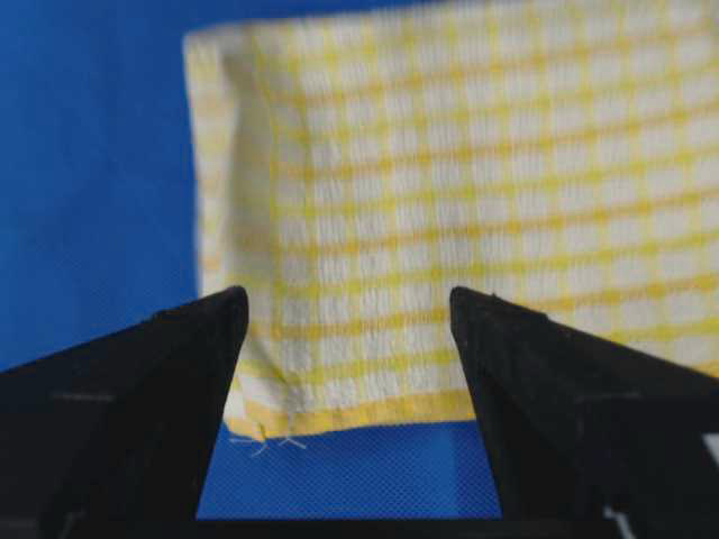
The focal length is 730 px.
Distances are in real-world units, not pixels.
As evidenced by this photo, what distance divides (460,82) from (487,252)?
5.9 cm

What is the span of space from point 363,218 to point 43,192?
11.6cm

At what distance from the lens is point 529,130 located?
0.234m

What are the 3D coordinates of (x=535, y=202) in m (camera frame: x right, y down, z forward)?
(0.056, -0.024, 0.229)

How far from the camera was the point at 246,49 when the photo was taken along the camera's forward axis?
0.256 metres

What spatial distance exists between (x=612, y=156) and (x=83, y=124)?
0.598 ft

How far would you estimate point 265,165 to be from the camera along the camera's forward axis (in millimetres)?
242

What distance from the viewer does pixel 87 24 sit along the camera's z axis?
273 millimetres

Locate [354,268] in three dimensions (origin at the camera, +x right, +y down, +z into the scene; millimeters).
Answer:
(0, -3, 231)

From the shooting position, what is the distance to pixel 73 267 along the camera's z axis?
0.248 m

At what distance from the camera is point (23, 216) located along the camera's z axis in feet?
0.847

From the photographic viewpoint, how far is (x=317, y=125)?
0.805 ft

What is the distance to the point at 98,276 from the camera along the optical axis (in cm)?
24.6

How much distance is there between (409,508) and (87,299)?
125 millimetres

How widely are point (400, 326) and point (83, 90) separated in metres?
0.146

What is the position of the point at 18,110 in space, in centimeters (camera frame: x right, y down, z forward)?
(-12.4, -6.3, 26.9)

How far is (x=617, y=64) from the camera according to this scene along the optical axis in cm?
23.6

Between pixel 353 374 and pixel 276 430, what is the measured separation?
2.8 cm
